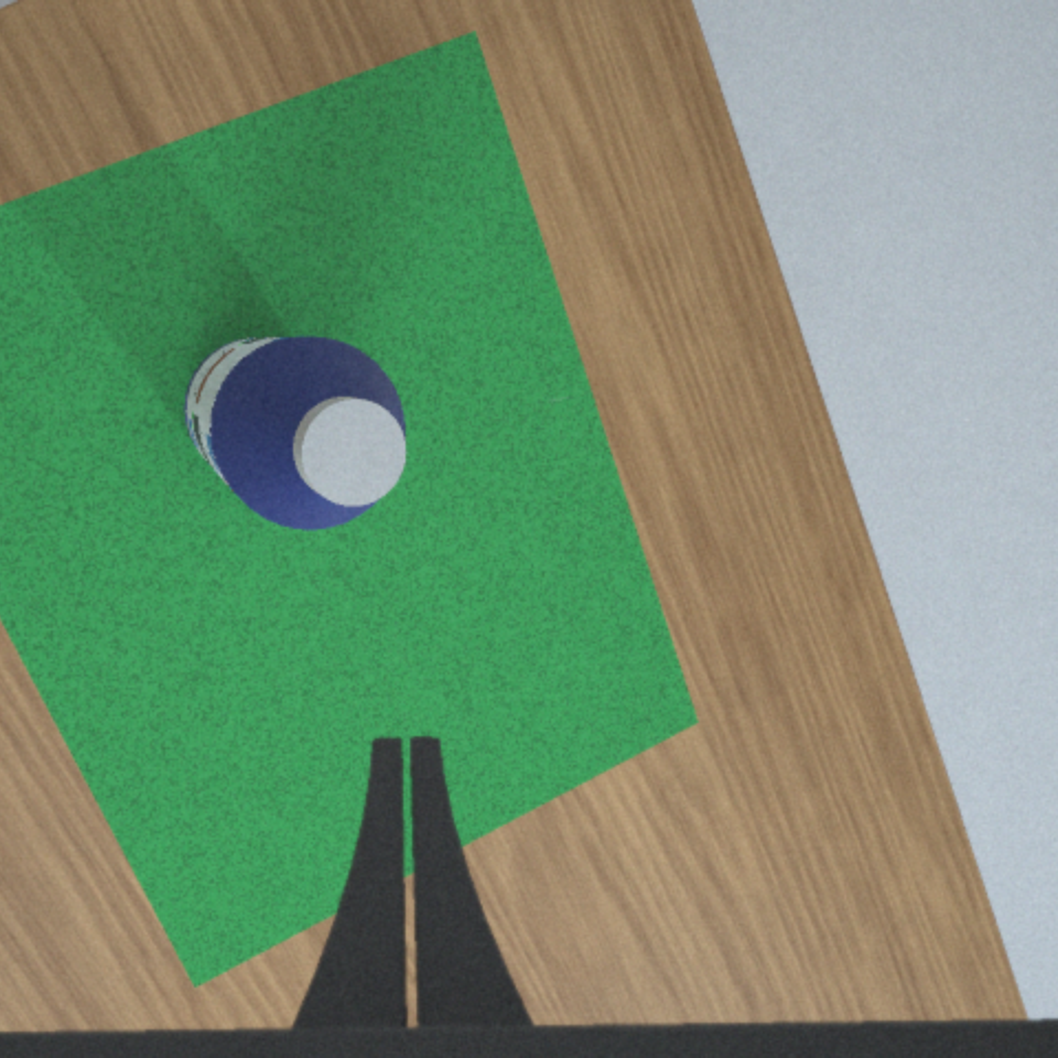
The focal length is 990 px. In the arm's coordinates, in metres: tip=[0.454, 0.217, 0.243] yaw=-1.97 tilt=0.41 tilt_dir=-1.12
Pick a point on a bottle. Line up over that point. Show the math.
Bottle: at (274, 413)
Where the gripper would land: (193, 463)
Gap right in the image ≈ 0.013 m
Gap up in the image ≈ 0.034 m
Image right, in the arm's axes = (cos(yaw), sin(yaw)) = (cos(-1.97), sin(-1.97)) = (-0.389, -0.921)
Image up, in the arm's axes = (-sin(yaw), cos(yaw)) = (0.921, -0.389)
Move = gap right × image right + gap up × image up = 0.013 × (-0.389, -0.921) + 0.034 × (0.921, -0.389) = (0.026, -0.025) m
Target = tip + move = (0.454, 0.217) + (0.026, -0.025) = (0.480, 0.192) m
Distance to move = √(0.026² + (-0.025)²) = 0.036 m
Lined up before moving (within 0.02 m)? 0.036 ≥ 0.02, so no
